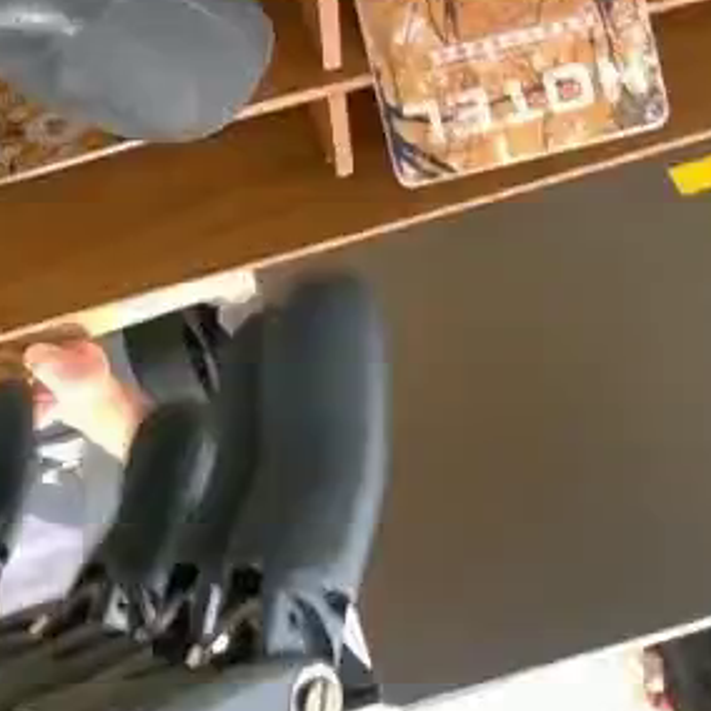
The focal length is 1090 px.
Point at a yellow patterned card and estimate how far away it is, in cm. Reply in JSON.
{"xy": [504, 16], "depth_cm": 20.8}
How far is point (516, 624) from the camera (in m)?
0.298
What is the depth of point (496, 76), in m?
0.210
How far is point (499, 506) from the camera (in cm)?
31.4
